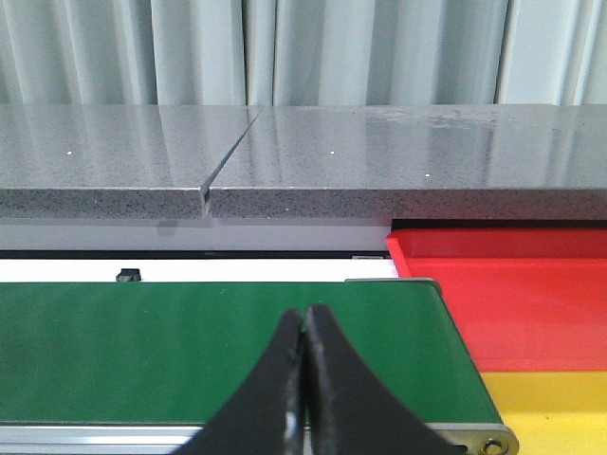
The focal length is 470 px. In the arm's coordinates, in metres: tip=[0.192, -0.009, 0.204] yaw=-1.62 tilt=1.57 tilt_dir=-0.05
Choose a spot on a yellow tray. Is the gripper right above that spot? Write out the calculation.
Yellow tray: at (555, 411)
Where the gripper would land: below the image
Offset right in the image ~ 0.176 m
Offset up in the image ~ 0.174 m
Image right, in the arm's axes = (cos(yaw), sin(yaw)) = (cos(-1.62), sin(-1.62)) = (-0.049, -0.999)
Image up, in the arm's axes = (-sin(yaw), cos(yaw)) = (0.999, -0.049)
Move = offset right * image right + offset up * image up = 0.176 * (-0.049, -0.999) + 0.174 * (0.999, -0.049) = (0.165, -0.184) m
New position = tip + move = (0.192, -0.009) + (0.165, -0.184) = (0.357, -0.193) m
Distance to move = sqrt(0.165**2 + (-0.184)**2) = 0.247 m
Lined up (within 0.02 m)? 0.247 >= 0.02, so no
